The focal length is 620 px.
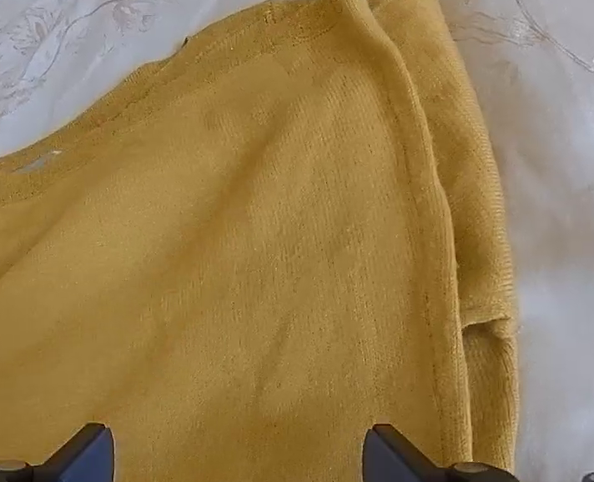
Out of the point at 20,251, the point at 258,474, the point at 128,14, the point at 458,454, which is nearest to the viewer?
the point at 458,454

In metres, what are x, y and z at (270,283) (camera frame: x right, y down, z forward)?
(-0.009, 0.015, 0.219)

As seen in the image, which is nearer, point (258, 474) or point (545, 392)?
point (545, 392)

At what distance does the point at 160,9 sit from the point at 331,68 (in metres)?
0.13

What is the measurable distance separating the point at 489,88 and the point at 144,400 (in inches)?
6.82

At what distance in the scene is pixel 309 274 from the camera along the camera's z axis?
214 millimetres

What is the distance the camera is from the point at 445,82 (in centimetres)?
22.6

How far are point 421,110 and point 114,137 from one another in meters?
0.15

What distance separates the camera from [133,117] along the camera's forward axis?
286mm

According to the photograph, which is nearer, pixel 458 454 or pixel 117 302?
pixel 458 454

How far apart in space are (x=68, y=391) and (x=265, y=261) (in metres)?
0.10

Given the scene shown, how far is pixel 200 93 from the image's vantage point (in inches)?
10.72

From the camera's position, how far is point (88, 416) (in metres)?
0.22

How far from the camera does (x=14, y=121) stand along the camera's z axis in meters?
0.33

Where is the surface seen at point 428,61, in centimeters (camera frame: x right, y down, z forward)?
(5.2, -7.1, 23.3)

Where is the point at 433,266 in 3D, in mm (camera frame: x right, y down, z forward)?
(44, 8, 196)

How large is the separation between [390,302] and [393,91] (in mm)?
84

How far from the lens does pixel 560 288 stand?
0.592 ft

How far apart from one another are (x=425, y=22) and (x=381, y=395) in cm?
15.0

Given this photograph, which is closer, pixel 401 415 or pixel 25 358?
pixel 401 415

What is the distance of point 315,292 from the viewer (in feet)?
0.69

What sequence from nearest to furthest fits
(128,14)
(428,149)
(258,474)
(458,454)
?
1. (458,454)
2. (258,474)
3. (428,149)
4. (128,14)

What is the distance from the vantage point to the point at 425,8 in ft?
0.80
